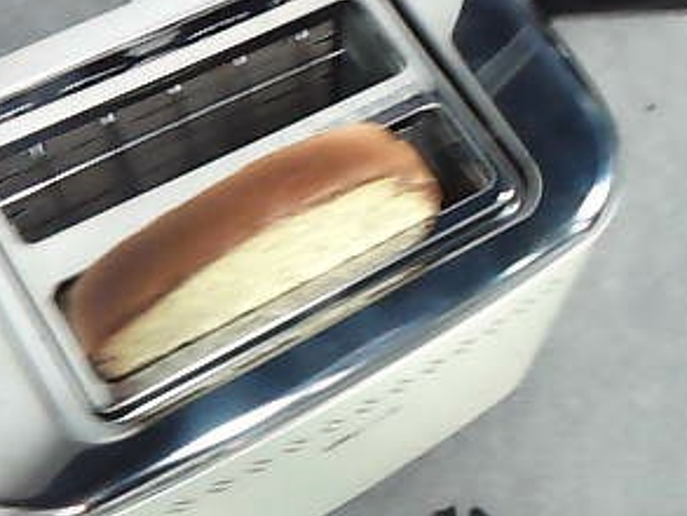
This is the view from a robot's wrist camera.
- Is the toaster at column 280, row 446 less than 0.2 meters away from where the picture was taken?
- no
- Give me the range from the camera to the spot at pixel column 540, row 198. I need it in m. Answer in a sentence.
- From where the picture was taken, the spot at pixel column 540, row 198 is about 0.352 meters away.
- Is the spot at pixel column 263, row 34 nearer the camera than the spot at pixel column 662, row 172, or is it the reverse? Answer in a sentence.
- Of the spot at pixel column 263, row 34 and the spot at pixel column 662, row 172, the one in front from the camera's view is the spot at pixel column 263, row 34.
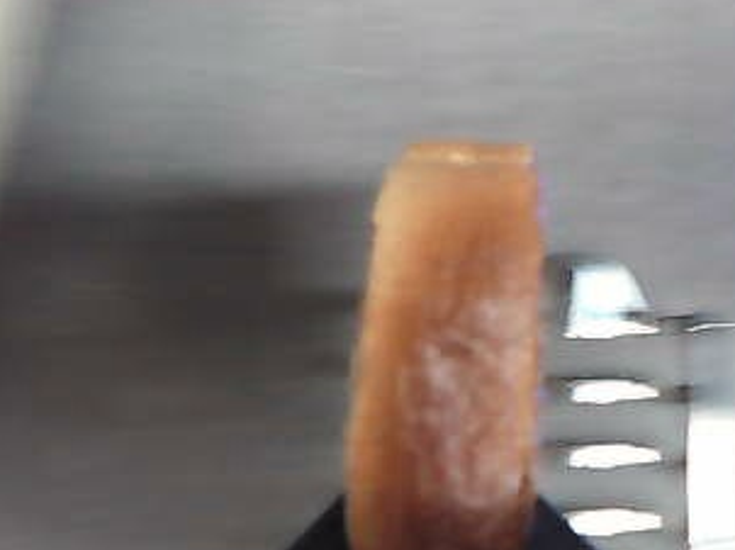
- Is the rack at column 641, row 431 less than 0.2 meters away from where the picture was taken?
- no
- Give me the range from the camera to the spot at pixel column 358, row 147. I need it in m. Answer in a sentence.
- From where the picture was taken, the spot at pixel column 358, row 147 is about 0.340 meters away.
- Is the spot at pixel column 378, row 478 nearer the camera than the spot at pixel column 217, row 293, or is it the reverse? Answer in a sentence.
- Of the spot at pixel column 378, row 478 and the spot at pixel column 217, row 293, the one in front from the camera's view is the spot at pixel column 378, row 478.
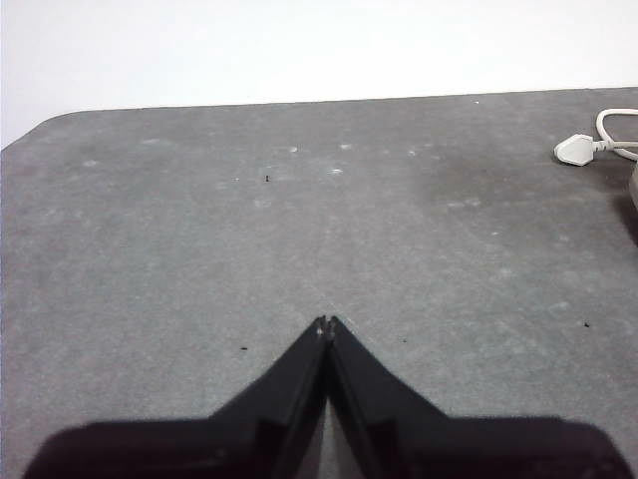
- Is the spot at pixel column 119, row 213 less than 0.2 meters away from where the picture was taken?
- no
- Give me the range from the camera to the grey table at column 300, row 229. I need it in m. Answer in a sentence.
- From where the picture was taken, the grey table at column 300, row 229 is about 0.394 meters away.
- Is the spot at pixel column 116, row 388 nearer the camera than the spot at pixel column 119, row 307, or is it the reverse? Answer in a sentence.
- Of the spot at pixel column 116, row 388 and the spot at pixel column 119, row 307, the one in front from the camera's view is the spot at pixel column 116, row 388.
